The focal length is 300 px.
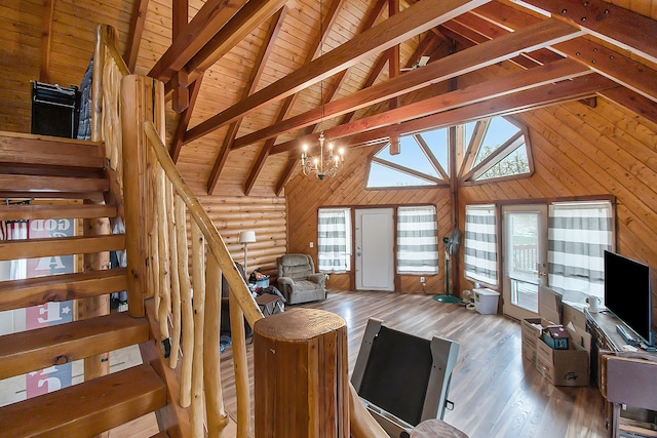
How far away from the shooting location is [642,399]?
2139mm

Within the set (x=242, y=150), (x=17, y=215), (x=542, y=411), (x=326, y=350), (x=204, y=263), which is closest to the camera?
(x=326, y=350)

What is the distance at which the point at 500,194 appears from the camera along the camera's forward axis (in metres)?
5.62

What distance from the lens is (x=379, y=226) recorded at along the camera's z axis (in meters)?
7.50

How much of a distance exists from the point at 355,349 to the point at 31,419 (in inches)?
146

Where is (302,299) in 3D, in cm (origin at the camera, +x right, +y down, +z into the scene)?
(-57, 174, 658)

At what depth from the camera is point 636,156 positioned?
3.55 m

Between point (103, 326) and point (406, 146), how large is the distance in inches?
266

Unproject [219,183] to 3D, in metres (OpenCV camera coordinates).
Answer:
(-2.46, -0.81, 6.80)

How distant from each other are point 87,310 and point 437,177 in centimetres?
652

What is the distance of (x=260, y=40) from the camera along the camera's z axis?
4.79m

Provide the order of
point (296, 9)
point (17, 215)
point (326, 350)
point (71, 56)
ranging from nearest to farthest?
point (326, 350), point (17, 215), point (71, 56), point (296, 9)

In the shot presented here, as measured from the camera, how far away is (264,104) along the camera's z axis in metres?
3.84

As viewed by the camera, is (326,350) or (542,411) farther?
(542,411)

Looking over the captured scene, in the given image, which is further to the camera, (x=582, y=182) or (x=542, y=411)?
(x=582, y=182)

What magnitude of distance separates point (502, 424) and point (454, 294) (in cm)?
419

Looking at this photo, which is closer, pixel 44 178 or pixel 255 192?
pixel 44 178

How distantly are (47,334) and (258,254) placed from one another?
20.4ft

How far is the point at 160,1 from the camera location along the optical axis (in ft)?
12.9

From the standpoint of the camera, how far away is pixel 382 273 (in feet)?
24.5

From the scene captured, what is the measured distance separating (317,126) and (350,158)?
4.08ft

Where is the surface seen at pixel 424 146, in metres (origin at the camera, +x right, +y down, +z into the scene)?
(2.17, -1.65, 6.82)

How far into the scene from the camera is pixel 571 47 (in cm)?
236
